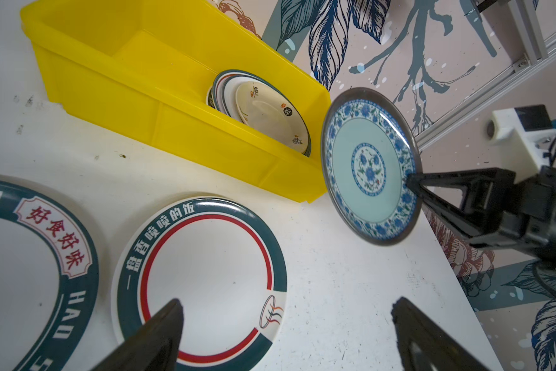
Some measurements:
Q1. how much to move the arm left or right and up or down so it lines up with the cream plate @ (x=267, y=112)
(in cm) Answer in JSON. Positive means right and down.
A1. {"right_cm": -3.2, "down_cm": -2.3}

Q2. how much to move the arm left or right and up or down so it lines up with the yellow bin @ (x=115, y=83)
(in cm) Answer in JSON. Positive means right and down.
A2. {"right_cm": -16.4, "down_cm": -7.8}

Q3. Estimate the straight-line distance from the gripper tips to the red-ringed plate @ (x=200, y=280). (in cm) Answer in JSON.
A3. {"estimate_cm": 17.3}

Q4. Along the approach direction, how far must the gripper still advance to reach the cream plate @ (x=267, y=112) (cm)? Answer in JSON.
A4. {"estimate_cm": 35.7}

Q5. How far must the jaws travel forward to reach the level of the yellow bin @ (x=115, y=83) (cm)? Answer in JSON.
A5. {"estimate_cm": 16.8}

